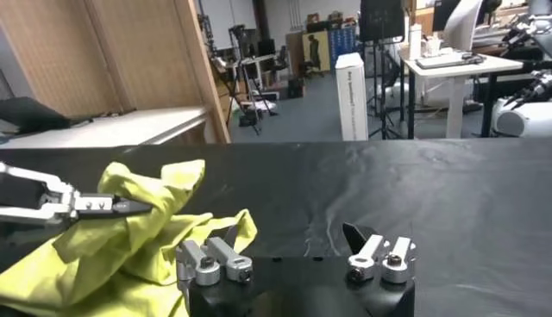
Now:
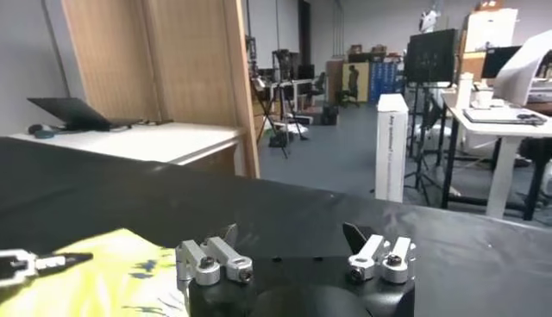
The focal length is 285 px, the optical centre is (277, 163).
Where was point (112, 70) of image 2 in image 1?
[60, 65]
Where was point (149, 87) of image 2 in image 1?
[104, 79]
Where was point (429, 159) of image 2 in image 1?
[394, 116]
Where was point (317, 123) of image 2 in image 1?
[284, 97]
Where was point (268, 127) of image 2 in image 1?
[236, 107]
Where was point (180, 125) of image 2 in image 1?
[144, 112]
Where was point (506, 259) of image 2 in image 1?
[447, 166]
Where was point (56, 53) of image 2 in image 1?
out of view
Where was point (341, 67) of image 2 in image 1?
[301, 38]
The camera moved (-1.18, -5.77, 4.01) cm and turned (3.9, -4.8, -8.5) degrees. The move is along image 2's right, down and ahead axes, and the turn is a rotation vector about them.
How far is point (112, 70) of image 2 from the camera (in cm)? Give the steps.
Same point in image 1: (60, 65)
Lens distortion: small
Without the rotation = (60, 65) rotated by (-3.9, 4.8, 8.5) degrees = (114, 64)
Disparity in y = 64 - 70 = -6 px, too small to triangulate
Estimated depth: about 203.3 cm
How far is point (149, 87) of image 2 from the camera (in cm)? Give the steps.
Same point in image 1: (104, 79)
Lens distortion: small
Without the rotation = (104, 79) rotated by (-3.9, 4.8, 8.5) degrees = (150, 82)
Disparity in y = 82 - 87 = -5 px, too small to triangulate
Estimated depth: about 223.1 cm
